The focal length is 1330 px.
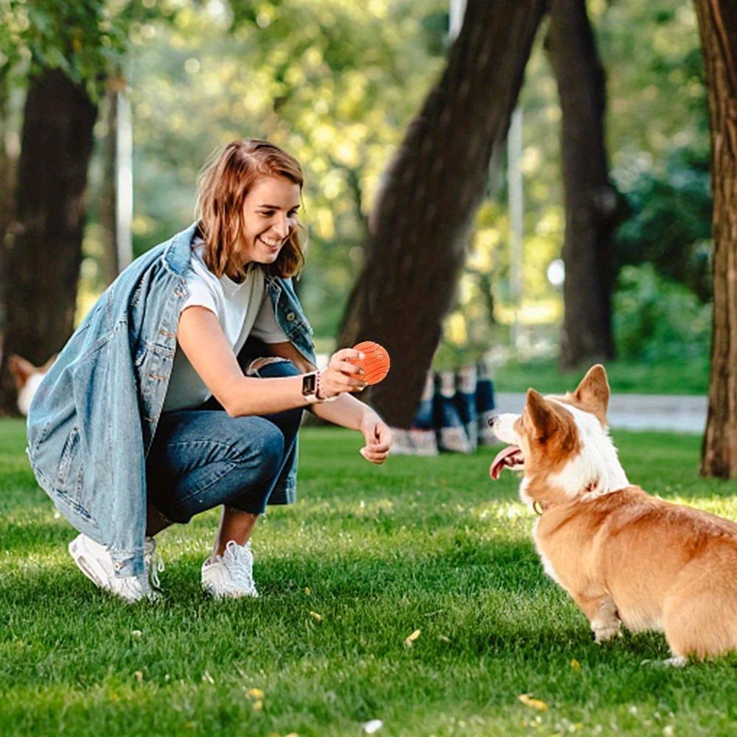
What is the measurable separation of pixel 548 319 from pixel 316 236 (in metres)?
15.8

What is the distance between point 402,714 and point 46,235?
46.1 ft

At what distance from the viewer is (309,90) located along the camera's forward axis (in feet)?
76.0

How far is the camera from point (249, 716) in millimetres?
3375

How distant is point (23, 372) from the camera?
50.9ft

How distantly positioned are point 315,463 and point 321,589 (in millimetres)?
5217

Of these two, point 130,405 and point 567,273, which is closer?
point 130,405

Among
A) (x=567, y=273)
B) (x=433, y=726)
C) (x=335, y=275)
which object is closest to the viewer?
(x=433, y=726)

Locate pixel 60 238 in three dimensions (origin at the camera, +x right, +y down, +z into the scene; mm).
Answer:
(-3864, -1630, 16641)

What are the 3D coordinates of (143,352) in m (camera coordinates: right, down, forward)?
(-0.80, -0.06, 4.70)

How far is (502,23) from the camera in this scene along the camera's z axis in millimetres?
12680

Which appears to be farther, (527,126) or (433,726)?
(527,126)

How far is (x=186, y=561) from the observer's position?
571 cm

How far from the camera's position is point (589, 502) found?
431 centimetres

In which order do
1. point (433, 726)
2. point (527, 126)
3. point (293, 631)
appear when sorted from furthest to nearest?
point (527, 126)
point (293, 631)
point (433, 726)

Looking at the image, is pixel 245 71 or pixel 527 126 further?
pixel 527 126

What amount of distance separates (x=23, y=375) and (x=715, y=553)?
42.0ft

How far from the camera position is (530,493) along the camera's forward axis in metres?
4.45

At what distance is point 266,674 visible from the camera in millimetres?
3770

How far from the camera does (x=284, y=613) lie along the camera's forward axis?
4637 millimetres

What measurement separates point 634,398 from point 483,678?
19.2m

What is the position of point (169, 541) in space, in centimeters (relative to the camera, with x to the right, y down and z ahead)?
(-94, 82, 629)

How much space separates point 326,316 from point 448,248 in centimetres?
3768
